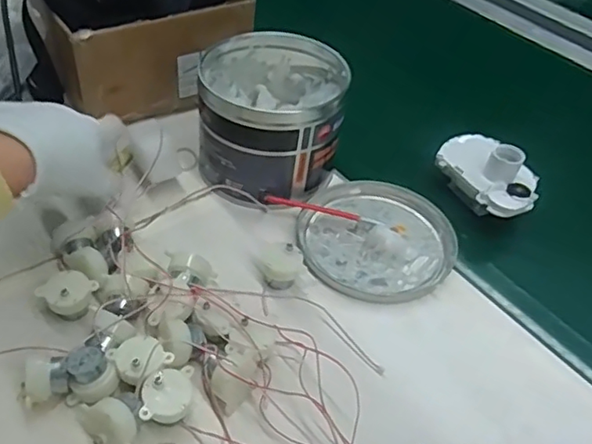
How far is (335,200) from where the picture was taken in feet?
1.751

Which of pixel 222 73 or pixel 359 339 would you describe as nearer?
pixel 359 339

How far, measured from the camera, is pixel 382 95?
103.9 centimetres

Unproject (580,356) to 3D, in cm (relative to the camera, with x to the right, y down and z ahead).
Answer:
(20.9, 10.0, 44.4)

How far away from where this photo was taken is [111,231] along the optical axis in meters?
0.447

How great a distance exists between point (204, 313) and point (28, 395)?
0.414 ft

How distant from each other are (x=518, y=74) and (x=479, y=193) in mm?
500

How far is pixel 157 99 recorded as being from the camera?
58.4cm

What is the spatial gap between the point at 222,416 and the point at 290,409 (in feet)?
0.146

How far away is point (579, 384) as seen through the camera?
429 mm

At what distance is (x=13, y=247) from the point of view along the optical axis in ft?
1.480

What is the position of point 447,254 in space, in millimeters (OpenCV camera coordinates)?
(125, 27, 494)

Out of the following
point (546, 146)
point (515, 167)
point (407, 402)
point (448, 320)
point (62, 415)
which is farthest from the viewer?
point (546, 146)

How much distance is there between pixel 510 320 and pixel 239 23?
14.52 inches

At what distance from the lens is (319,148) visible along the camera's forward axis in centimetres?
49.5

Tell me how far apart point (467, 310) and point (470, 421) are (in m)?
0.093

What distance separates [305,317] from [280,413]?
0.273ft

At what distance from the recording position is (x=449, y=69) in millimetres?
979

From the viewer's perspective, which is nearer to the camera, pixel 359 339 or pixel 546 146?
pixel 359 339

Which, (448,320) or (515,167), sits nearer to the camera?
(448,320)

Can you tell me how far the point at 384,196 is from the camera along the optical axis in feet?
1.780

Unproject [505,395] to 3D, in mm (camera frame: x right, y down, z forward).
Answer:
(144, 120, 410)

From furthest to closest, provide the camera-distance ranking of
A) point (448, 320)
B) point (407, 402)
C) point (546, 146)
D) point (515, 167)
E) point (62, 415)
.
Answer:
point (546, 146) → point (515, 167) → point (448, 320) → point (407, 402) → point (62, 415)
